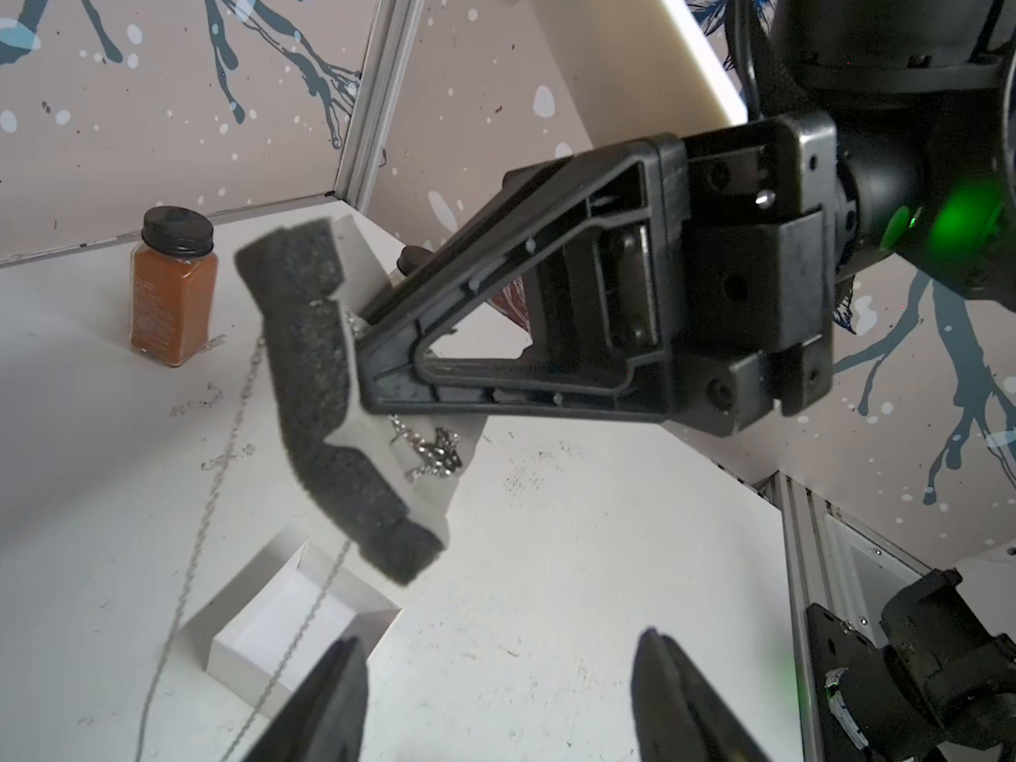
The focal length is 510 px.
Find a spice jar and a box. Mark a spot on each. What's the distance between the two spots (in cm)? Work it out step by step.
Spice jar: at (176, 265), depth ≈ 35.3 cm
Box: at (246, 652), depth ≈ 28.1 cm
Offset across the image ≈ 22.8 cm
Depth offset = 35.3 - 28.1 = 7.2 cm
Straight-line distance = √(offset across the image² + depth offset²) = √(22.8² + 7.2²) = 23.9 cm
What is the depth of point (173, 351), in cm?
39.0
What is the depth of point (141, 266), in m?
0.35
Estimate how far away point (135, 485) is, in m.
0.32
